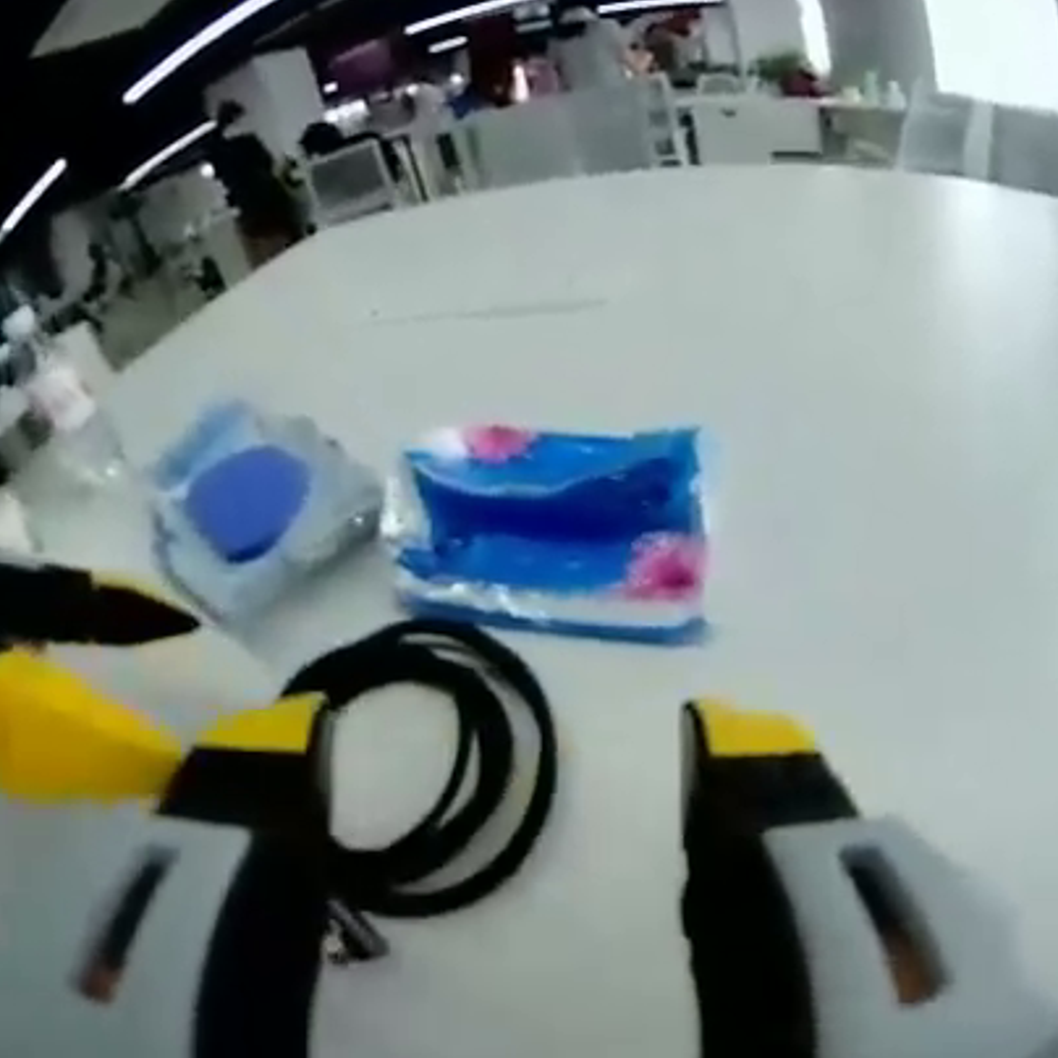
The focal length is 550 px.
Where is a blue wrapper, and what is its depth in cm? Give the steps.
Pixel: (517, 530)
Edges: (383, 529), (705, 537)
Span in the image = √((705 - 383)² + (537 - 529)²) = 322 px
Actual span ≈ 13.2 cm
Depth = focal length × actual span / span in the image = 550 × 13.2 / 322 = 22.5 cm
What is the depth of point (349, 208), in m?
2.646
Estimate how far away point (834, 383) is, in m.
0.265
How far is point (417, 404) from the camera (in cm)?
35.6
